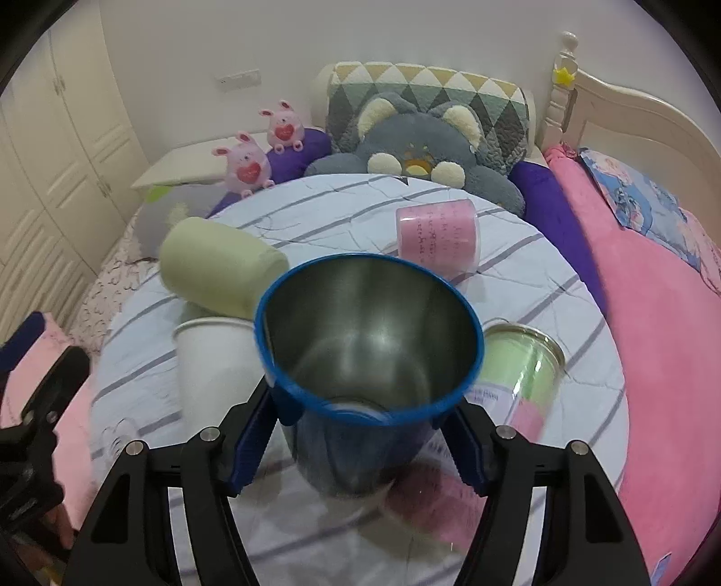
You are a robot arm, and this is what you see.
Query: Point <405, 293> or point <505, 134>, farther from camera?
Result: point <505, 134>
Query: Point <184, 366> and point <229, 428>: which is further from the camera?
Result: point <184, 366>
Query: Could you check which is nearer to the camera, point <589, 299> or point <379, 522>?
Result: point <379, 522>
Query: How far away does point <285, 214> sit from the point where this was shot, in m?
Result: 0.305 m
